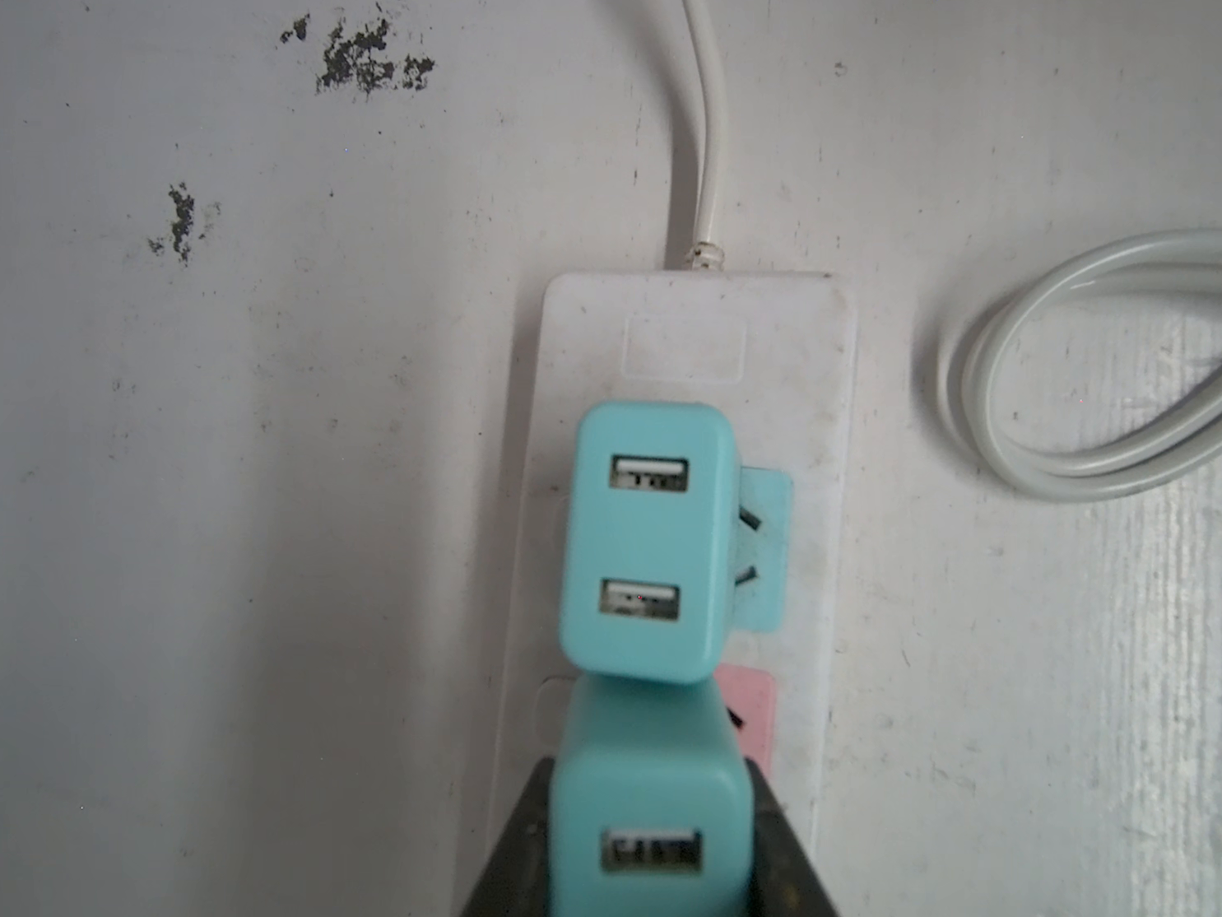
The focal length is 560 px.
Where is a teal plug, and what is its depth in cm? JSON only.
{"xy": [651, 784], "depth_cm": 6.9}
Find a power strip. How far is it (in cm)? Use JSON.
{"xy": [744, 346], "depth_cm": 12.9}
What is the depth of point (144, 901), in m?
0.20
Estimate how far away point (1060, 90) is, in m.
0.14
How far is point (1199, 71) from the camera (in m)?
0.14
